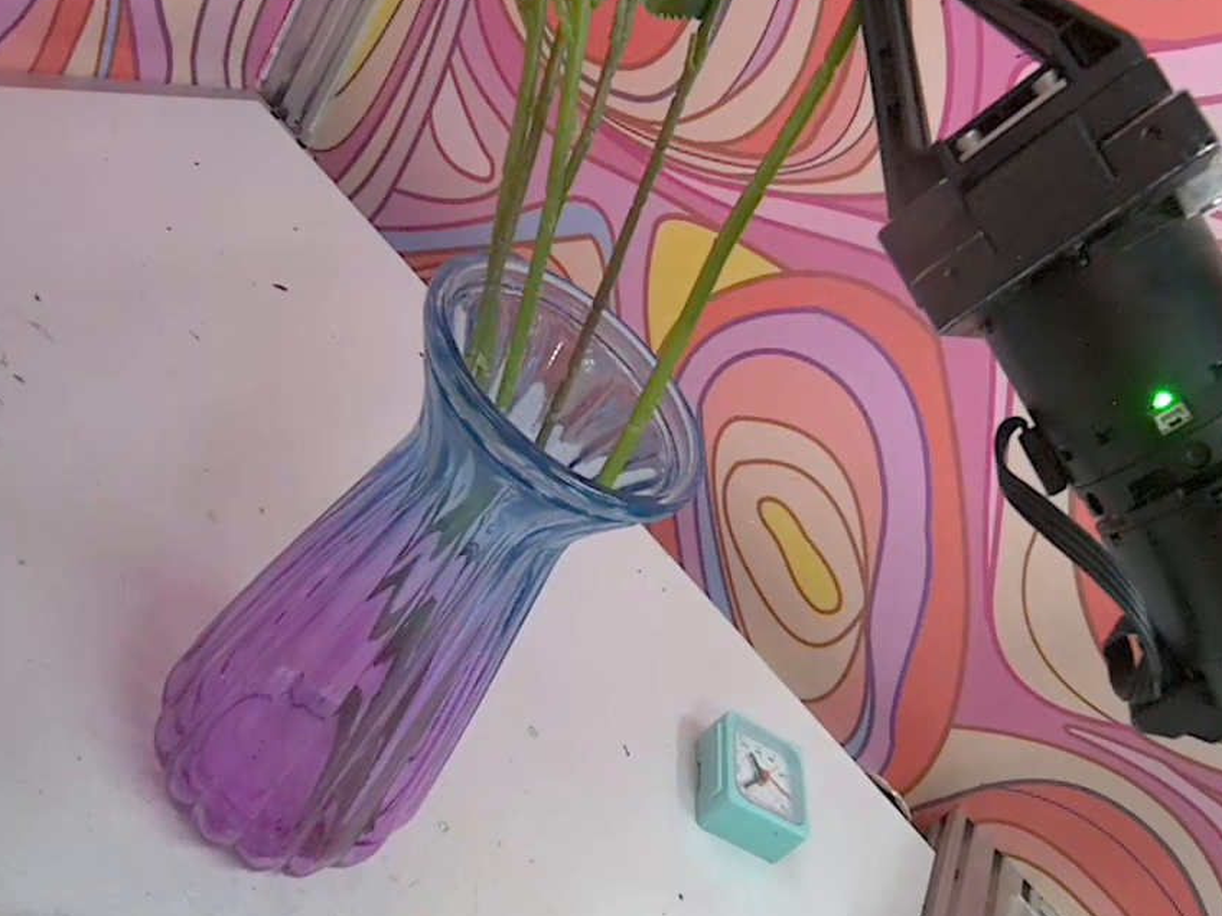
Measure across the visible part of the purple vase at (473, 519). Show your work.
True span ≈ 22.7 cm
Edge pixels: (245, 861), (608, 318)
Apparent span = sqrt((608 - 245)^2 + (861 - 318)^2) = 653 px
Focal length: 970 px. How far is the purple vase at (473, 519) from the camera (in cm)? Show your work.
Distance = focal length * true span / apparent span = 970 * 22.7 / 653 = 33.7 cm
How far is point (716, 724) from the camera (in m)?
0.569
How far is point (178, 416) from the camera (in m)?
0.478
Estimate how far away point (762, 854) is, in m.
0.551
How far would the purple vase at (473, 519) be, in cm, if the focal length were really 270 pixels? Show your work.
Distance = focal length * true span / apparent span = 270 * 22.7 / 653 = 9.4 cm
